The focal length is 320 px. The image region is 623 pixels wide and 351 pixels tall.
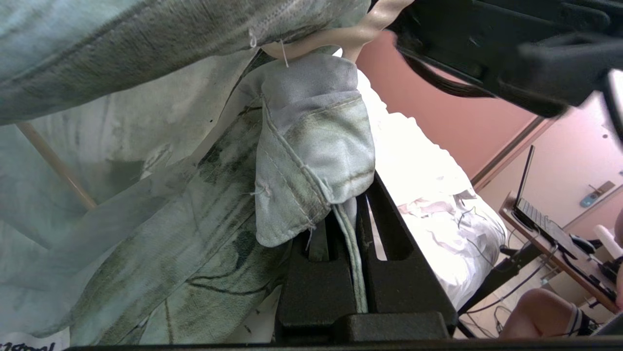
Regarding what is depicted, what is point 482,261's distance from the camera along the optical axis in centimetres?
104.4

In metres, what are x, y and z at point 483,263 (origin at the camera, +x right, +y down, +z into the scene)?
(0.577, 0.277, 1.053)

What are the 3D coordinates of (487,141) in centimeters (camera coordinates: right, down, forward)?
(131.0, -29.7, 233.9)

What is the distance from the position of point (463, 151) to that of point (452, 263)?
169.7cm

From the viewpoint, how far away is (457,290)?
0.92 metres

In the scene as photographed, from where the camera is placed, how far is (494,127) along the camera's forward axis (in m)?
2.30

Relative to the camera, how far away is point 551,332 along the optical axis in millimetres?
1188

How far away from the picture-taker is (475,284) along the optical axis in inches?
39.38

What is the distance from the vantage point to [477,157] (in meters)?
2.38

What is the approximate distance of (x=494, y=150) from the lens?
7.723ft

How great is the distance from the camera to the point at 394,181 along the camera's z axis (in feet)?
3.25

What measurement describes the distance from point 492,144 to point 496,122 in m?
0.16

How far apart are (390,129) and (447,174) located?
12.86 inches

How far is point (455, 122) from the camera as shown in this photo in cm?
234.2

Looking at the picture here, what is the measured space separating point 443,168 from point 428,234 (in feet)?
1.35

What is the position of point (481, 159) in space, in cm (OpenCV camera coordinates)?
(129.1, -16.2, 238.6)

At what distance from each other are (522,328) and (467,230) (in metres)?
0.56
